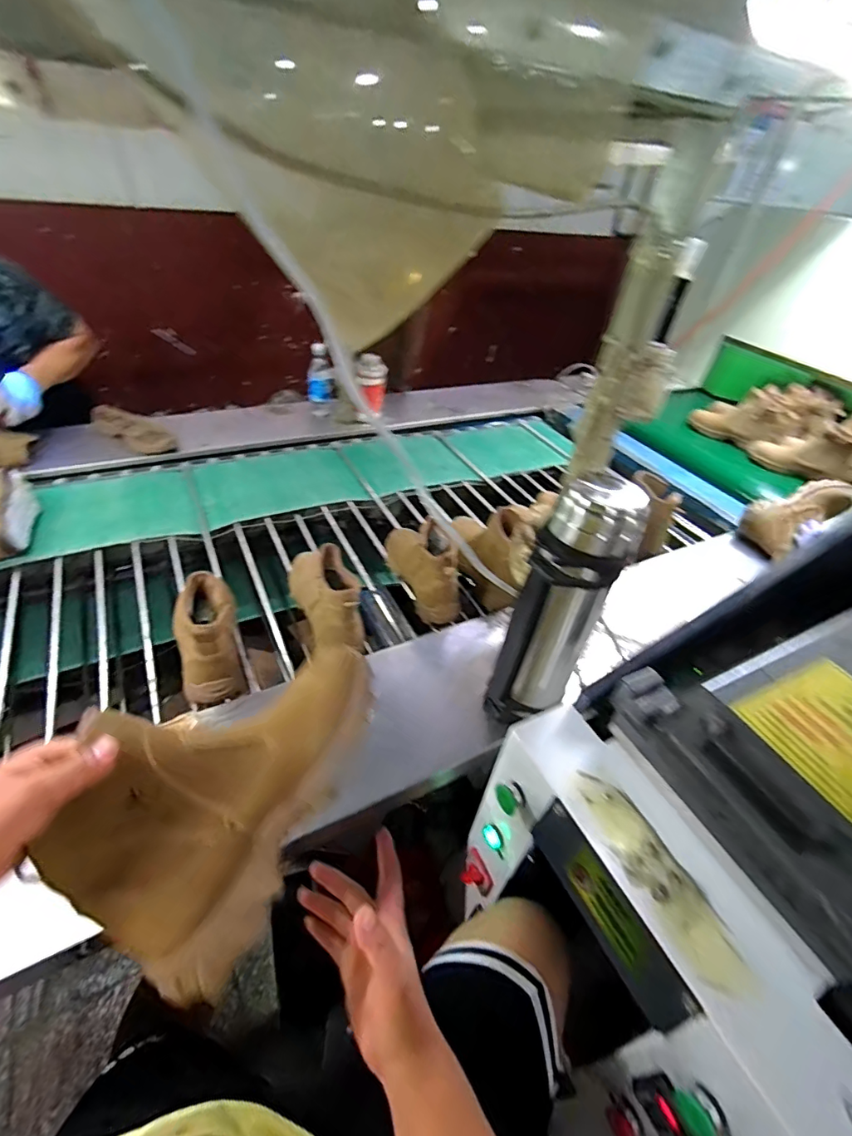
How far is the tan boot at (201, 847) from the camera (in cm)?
40.2
